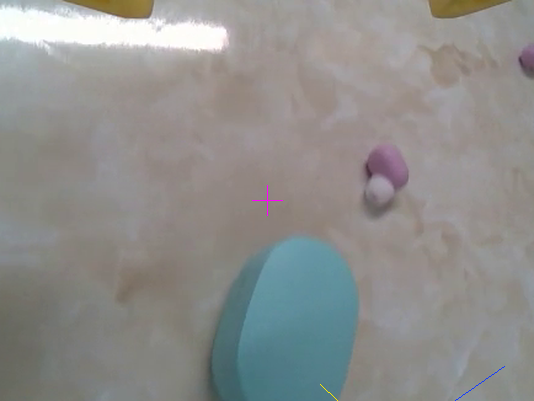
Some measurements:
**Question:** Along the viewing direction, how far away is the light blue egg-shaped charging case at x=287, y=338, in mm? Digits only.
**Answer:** 146

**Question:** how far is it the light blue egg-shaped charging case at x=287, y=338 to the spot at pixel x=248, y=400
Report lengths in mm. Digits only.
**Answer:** 20

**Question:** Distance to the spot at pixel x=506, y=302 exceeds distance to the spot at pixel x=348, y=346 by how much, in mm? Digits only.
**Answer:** 86

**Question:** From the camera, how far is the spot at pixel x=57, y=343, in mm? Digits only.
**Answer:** 138

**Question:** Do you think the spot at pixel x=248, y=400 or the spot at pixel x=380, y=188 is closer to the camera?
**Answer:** spot at pixel x=248, y=400

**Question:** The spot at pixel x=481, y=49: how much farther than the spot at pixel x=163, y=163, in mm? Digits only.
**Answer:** 134

